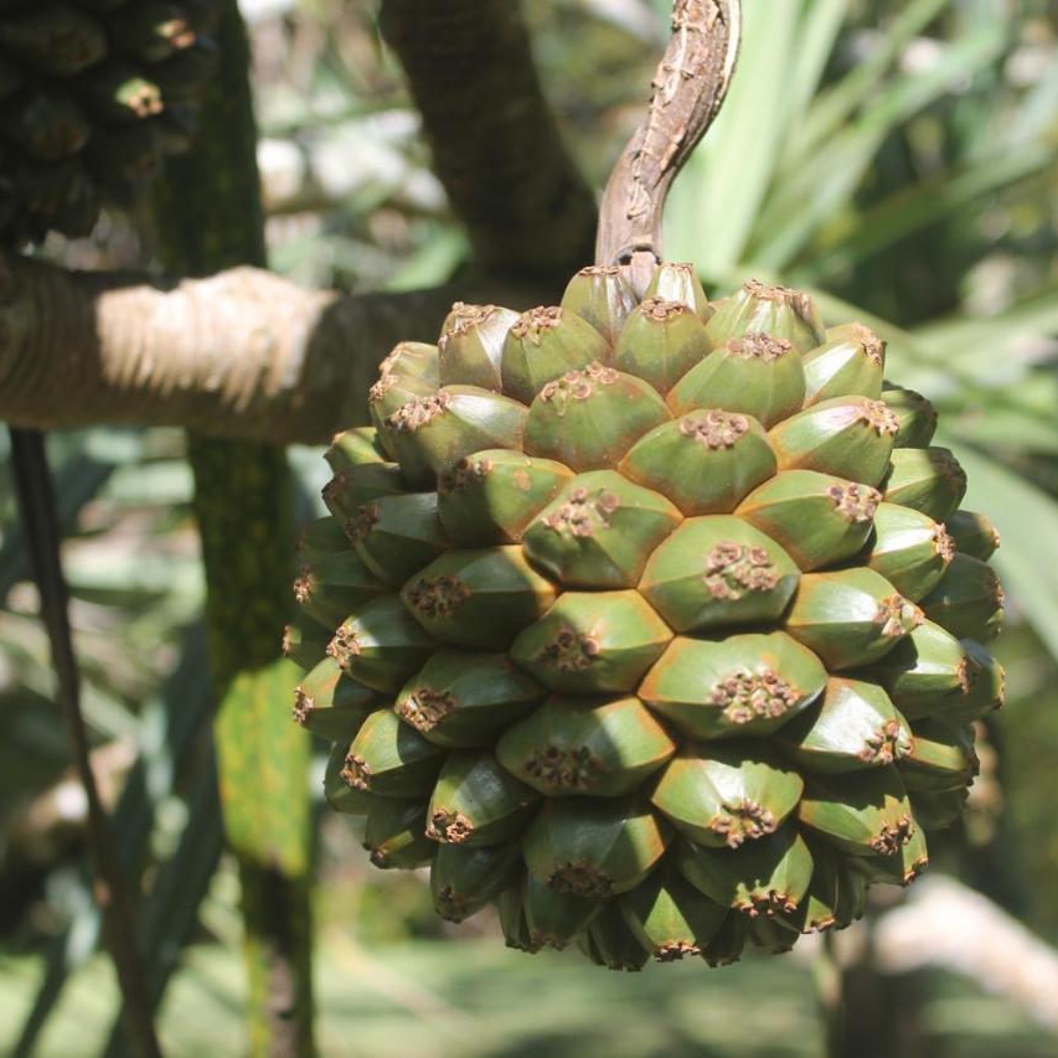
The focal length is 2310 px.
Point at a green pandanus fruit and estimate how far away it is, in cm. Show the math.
Location: (651, 622)
Endpoints: (326, 494), (975, 755)
Size in the image = √((975 − 326)² + (755 − 494)²) = 700 px
Physical size ≈ 17.0 cm
Distance = focal length × physical size / size in the image = 2310 × 17.0 / 700 = 56.1 cm
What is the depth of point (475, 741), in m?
0.562
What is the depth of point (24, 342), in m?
0.668
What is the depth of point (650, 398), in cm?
56.2
